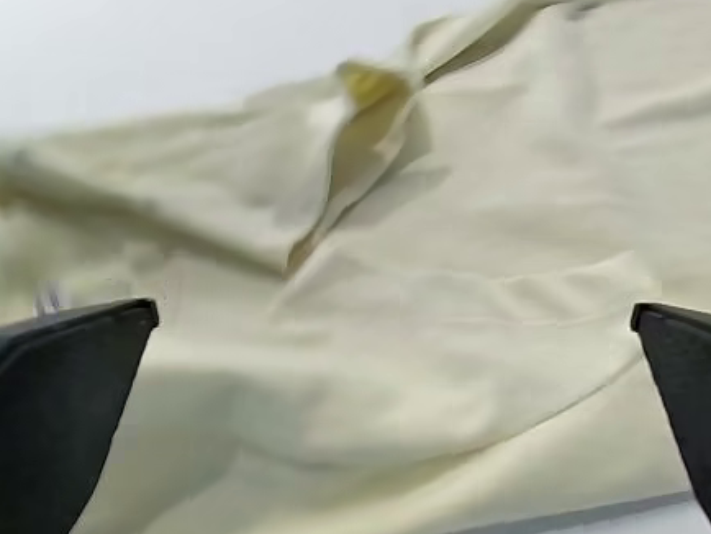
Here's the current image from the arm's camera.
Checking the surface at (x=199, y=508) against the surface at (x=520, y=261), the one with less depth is the surface at (x=199, y=508).
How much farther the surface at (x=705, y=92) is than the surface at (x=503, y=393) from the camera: 8.0 centimetres.
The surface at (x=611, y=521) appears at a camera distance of 12.7 centimetres.
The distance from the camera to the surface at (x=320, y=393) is 14.9 centimetres.
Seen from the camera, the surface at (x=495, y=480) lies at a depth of 13.2 centimetres.
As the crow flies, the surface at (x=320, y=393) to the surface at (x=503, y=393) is 5.5 centimetres.
